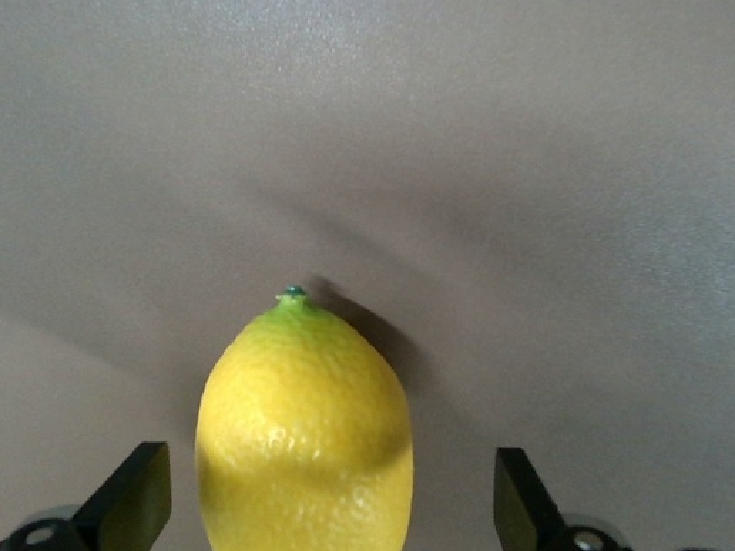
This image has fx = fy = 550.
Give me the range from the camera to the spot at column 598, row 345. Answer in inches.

About 6.8 in from the camera.

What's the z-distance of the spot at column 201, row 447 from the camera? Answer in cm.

That's 14.5 cm.

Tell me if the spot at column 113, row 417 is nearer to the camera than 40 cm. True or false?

True.

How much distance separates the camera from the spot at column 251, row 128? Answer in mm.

Approximately 161 mm.

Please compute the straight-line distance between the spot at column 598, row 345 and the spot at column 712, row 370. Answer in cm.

Approximately 3.7 cm.

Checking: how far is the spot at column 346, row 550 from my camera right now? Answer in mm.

About 137 mm.

